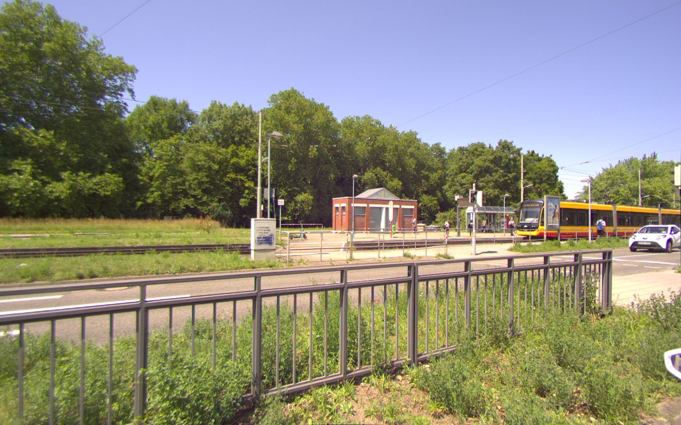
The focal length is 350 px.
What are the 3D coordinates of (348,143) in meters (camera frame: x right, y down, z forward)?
(1.10, -13.13, 66.54)

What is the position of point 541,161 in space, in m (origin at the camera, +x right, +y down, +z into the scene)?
(38.91, -10.09, 68.53)

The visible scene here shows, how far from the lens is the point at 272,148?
2315 inches

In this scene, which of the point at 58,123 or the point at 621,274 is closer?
the point at 621,274

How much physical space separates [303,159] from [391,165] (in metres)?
21.9

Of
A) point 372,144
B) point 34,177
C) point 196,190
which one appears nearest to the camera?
point 34,177

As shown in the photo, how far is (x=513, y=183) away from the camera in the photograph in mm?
60911

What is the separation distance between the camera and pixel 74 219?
1176 inches

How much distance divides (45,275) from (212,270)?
3735 mm

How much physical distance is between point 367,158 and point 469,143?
20337mm

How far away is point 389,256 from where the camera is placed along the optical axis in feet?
44.2

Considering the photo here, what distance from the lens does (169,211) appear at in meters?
59.8

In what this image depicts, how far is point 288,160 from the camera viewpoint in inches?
2131

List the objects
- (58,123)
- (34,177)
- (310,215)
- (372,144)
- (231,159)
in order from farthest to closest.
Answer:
1. (372,144)
2. (310,215)
3. (231,159)
4. (58,123)
5. (34,177)

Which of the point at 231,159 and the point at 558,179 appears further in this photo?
the point at 558,179

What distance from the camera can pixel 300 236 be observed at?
75.8ft

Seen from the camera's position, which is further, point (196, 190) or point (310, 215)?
point (310, 215)

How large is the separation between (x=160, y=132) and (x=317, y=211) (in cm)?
3109

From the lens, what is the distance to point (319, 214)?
2386 inches

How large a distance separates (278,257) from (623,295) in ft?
30.8

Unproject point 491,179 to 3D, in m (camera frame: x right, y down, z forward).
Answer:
(25.51, -5.89, 60.19)

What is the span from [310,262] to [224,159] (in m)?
44.3

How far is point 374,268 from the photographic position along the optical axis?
11054mm
